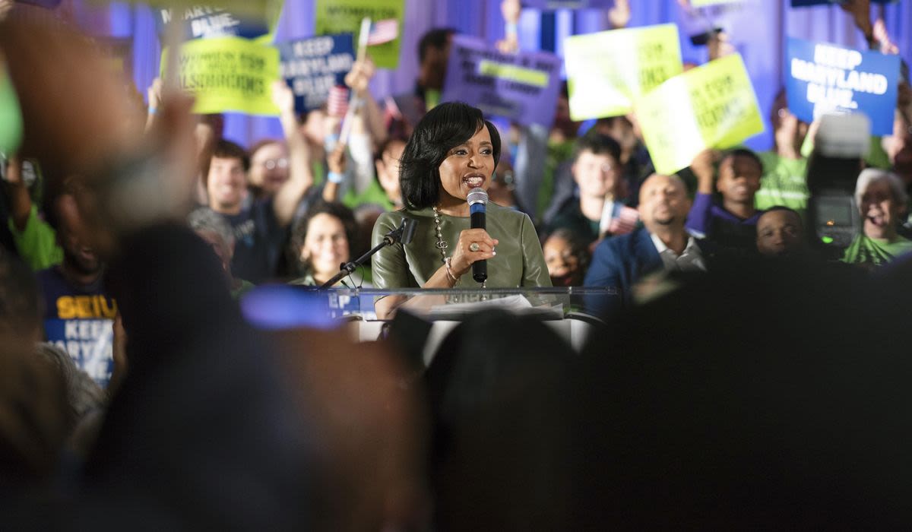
What depth does the camera see the olive green leather dress at? 3.56 metres.
Measure how far the woman speaking at podium at (x=445, y=213) and the olive green leather dress at (x=428, y=258) are from each other. 0.14 metres.
Range to the pearl necklace? 3.57 metres.
How much distance separates the camera from the spot at (x=264, y=361)? 1.65 metres.
Work out how far the woman speaking at podium is from the camera's viewpoint. 3.64 metres.
Let me know the depth of the spot at (x=11, y=59). 1.67 metres.
